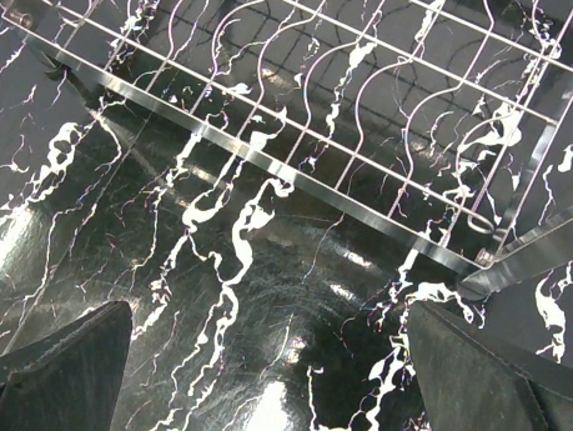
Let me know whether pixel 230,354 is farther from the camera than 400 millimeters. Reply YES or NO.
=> NO.
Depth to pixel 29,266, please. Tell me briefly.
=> In this image, the depth of pixel 29,266 is roughly 37.0 centimeters.
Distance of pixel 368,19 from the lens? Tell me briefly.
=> Seen from the camera, pixel 368,19 lies at a depth of 41.1 centimeters.
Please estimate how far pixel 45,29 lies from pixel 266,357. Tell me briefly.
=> The Euclidean distance from pixel 45,29 to pixel 266,357 measures 33.8 centimeters.
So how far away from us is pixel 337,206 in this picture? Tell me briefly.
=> In this image, the depth of pixel 337,206 is roughly 36.4 centimeters.
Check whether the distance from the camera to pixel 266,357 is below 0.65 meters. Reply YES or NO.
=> YES.
